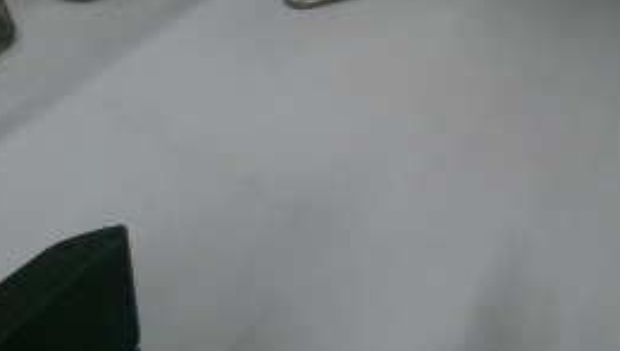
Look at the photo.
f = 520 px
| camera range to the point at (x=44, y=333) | 0.06 meters |
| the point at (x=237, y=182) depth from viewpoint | 0.15 meters |
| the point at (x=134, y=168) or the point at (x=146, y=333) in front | the point at (x=146, y=333) |
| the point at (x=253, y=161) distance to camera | 0.16 meters |
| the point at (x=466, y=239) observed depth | 0.15 meters |
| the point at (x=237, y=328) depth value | 0.13 meters |
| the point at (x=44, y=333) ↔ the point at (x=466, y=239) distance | 0.12 meters |
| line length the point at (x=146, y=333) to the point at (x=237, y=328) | 0.02 meters |
